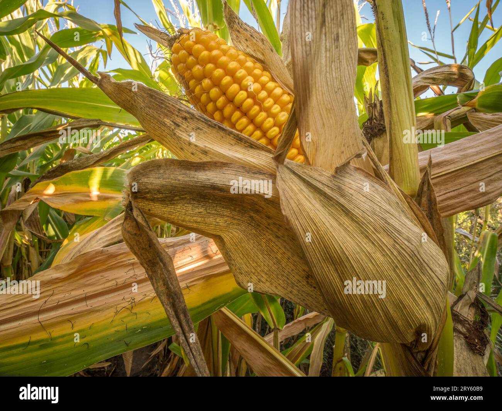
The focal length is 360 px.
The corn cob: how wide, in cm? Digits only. 5
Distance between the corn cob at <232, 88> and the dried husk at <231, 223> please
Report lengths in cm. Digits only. 10
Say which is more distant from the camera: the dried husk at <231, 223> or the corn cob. corn cob
